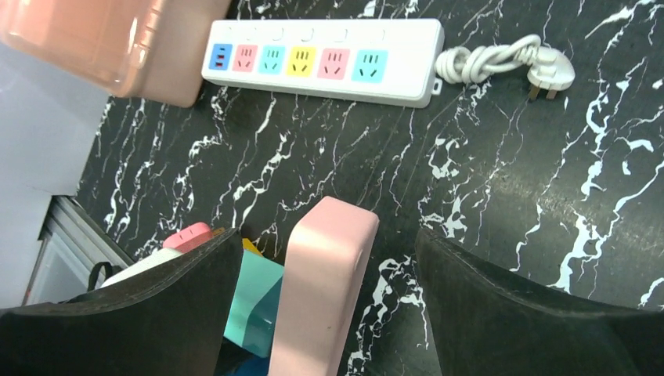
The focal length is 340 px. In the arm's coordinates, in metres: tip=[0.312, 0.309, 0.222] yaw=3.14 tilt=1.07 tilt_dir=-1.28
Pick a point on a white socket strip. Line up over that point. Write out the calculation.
White socket strip: at (362, 60)
Spot straight below the gripper: (426, 233)
Gap right in the picture ≈ -0.048 m
Gap up in the picture ≈ 0.174 m
Picture right, in the arm's axes = (cos(yaw), sin(yaw)) = (cos(3.14), sin(3.14)) = (-1.000, 0.002)
Picture up, in the arm's axes = (-sin(yaw), cos(yaw)) = (-0.002, -1.000)
Move = gap right × picture right + gap up × picture up = -0.048 × (-1.000, 0.002) + 0.174 × (-0.002, -1.000) = (0.048, -0.174) m
Goal = tip + move = (0.312, 0.309) + (0.048, -0.174) = (0.360, 0.135) m
Distance to move = √(0.048² + (-0.174)²) = 0.180 m
Already lined up (within 0.02 m)? 0.180 ≥ 0.02, so no
